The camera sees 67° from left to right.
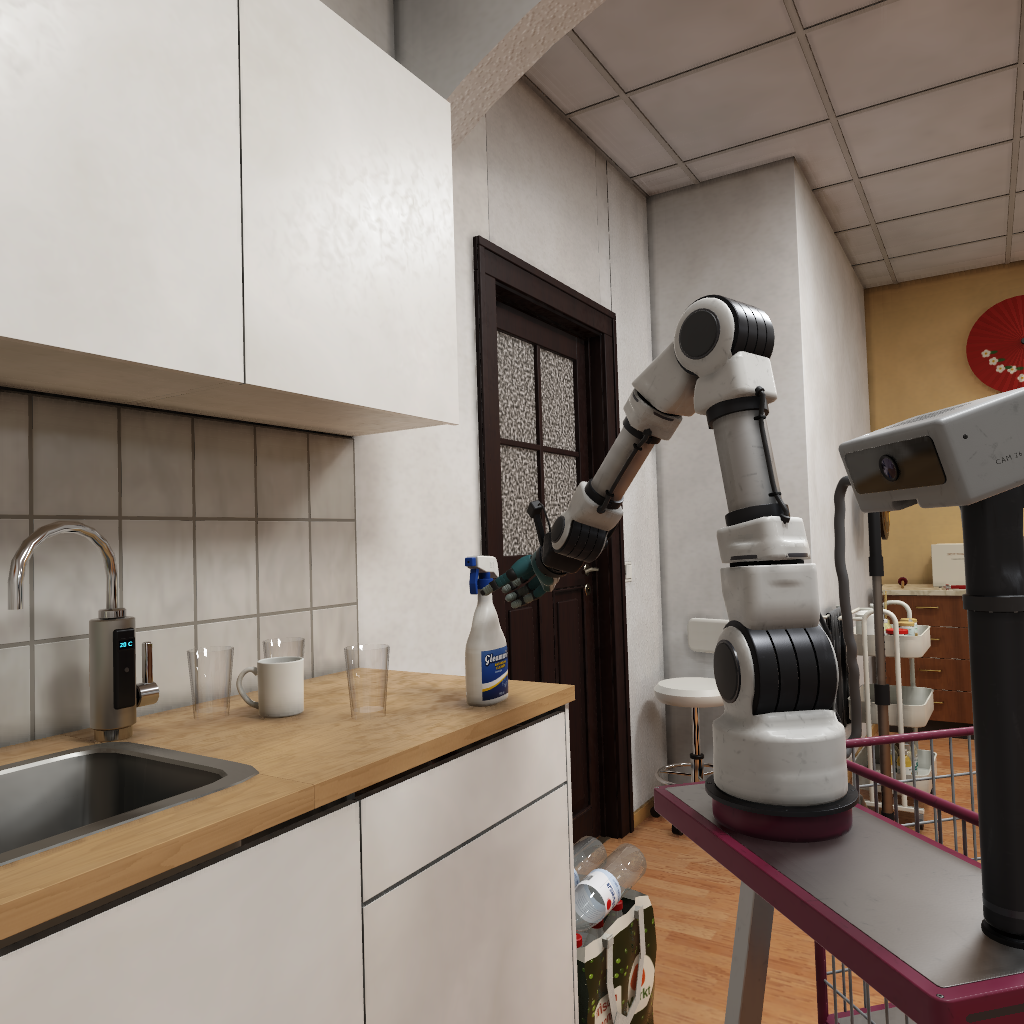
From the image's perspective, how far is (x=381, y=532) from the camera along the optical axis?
195.9cm

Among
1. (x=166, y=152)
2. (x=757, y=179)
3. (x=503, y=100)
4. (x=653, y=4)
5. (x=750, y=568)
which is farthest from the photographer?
(x=757, y=179)

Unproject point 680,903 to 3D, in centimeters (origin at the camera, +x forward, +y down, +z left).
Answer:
(251.7, 128.5, -55.3)

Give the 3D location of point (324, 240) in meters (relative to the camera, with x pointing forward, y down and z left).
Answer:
(1.388, -0.491, 0.339)

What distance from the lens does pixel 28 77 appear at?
0.96m

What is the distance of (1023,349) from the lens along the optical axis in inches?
179.91

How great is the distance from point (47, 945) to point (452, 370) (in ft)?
4.17

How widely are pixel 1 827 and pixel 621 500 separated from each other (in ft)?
3.20

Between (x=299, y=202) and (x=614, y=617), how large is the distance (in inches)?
85.09

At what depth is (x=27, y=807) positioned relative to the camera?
106.8 centimetres

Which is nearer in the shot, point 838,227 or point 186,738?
point 186,738

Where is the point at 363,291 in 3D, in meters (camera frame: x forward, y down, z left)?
(1.471, -0.423, 0.285)

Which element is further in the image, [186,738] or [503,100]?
[503,100]

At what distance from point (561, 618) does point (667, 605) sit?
2.782 ft

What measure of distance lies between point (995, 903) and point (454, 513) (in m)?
1.72

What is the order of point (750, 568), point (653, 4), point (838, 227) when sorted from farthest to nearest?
point (838, 227)
point (653, 4)
point (750, 568)

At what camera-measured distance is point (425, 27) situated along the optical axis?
203.8 centimetres

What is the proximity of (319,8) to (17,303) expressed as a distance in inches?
33.53

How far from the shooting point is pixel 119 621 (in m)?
1.20

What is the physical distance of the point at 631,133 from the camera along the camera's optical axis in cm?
307.8

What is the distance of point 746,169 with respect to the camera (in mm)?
3407

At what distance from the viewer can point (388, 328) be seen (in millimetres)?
1528
